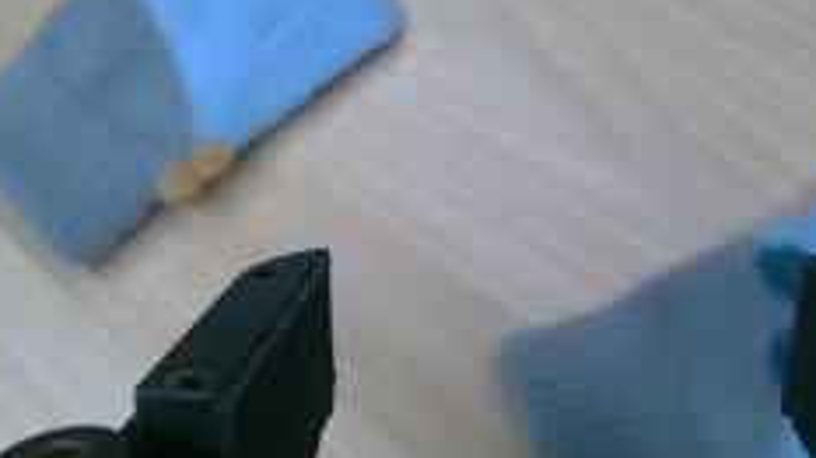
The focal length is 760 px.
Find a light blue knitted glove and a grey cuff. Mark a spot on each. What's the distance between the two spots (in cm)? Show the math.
Light blue knitted glove: at (236, 8), depth ≈ 20.2 cm
Grey cuff: at (71, 131), depth ≈ 18.5 cm
Gap in the image plane ≈ 4.9 cm
Depth gap = 20.2 − 18.5 = 1.7 cm
Total distance = √(gap in the image plane² + depth gap²) = √(4.9² + 1.7²) = 5.2 cm
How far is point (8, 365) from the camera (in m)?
0.181
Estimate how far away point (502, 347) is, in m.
0.176
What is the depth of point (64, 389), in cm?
17.8
